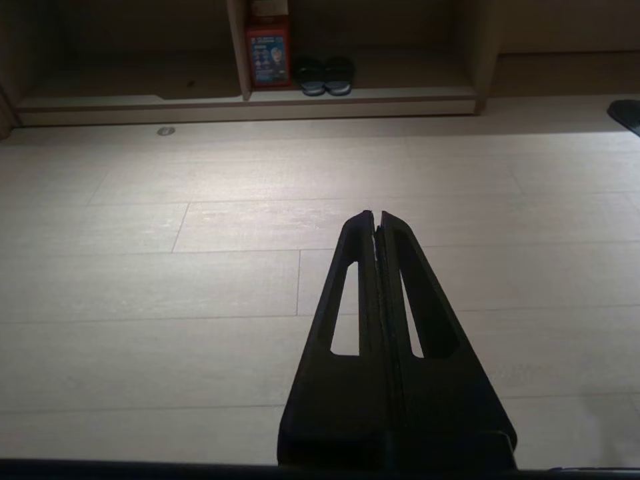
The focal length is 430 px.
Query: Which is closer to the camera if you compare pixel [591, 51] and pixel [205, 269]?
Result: pixel [205, 269]
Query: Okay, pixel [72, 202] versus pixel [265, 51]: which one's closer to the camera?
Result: pixel [72, 202]
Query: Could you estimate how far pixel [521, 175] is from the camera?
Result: 1.25m
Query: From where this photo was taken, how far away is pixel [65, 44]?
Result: 1.80m
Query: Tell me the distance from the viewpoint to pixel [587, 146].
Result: 1.35m
